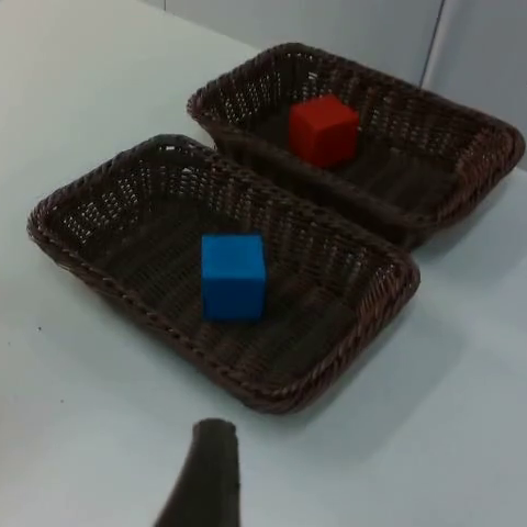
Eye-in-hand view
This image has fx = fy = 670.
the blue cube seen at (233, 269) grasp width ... 0.049 metres
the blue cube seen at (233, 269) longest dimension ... 0.069 metres
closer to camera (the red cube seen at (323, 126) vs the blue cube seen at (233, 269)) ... the blue cube
